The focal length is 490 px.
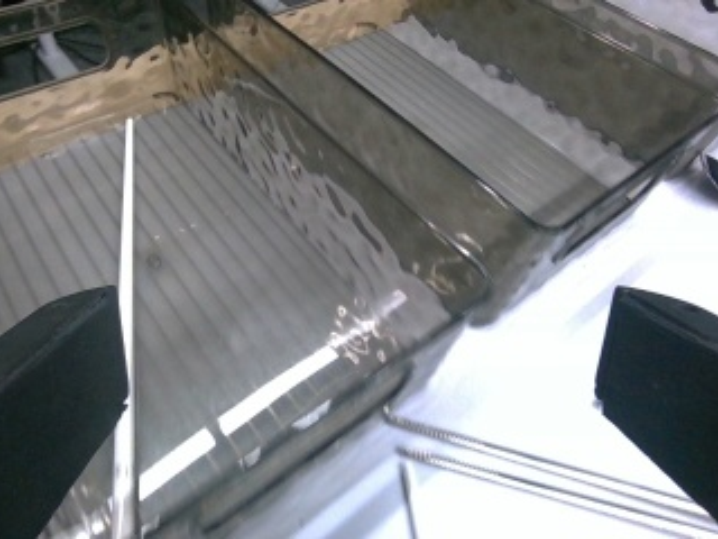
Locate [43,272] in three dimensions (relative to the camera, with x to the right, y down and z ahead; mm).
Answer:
(-156, 2, 228)

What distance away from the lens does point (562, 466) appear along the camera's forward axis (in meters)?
0.21

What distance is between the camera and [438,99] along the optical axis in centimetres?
35.2

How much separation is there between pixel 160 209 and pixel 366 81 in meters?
0.18

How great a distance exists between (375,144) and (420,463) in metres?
0.14

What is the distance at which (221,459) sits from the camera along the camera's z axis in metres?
0.19

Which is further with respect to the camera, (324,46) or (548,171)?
(324,46)

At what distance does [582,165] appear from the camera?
0.33m

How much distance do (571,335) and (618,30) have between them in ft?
0.60

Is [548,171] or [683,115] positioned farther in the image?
[548,171]

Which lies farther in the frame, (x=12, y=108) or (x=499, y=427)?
(x=12, y=108)

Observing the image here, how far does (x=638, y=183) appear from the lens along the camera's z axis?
0.23 m

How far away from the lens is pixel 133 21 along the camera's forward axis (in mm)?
270

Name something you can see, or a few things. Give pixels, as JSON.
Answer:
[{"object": "chopstick", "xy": [126, 279]}]

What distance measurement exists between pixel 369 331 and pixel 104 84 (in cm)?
21.8

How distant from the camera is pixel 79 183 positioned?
0.860 ft

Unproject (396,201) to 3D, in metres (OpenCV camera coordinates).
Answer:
(0.014, -0.026, 0.188)

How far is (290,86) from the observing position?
261 millimetres
